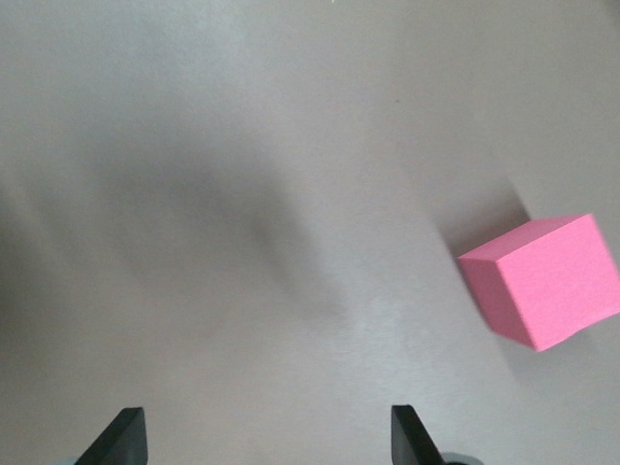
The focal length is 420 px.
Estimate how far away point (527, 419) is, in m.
0.297
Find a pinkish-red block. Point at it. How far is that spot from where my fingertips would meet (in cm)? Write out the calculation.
Where the fingertips would meet: at (270, 411), depth ≈ 16.4 cm
Pinkish-red block: at (545, 280), depth ≈ 23.5 cm
Ahead = object depth - fingertip depth = 23.5 - 16.4 = 7.1 cm
Right of the fingertips ≈ 15.1 cm
Down from the fingertips ≈ -4.8 cm
Straight-line distance = sqrt(ahead^2 + right^2 + down^2) = sqrt(7.1^2 + 15.1^2 + (-4.8)^2) = 17.4 cm
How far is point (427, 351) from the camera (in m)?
0.294
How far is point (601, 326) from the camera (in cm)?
29.6
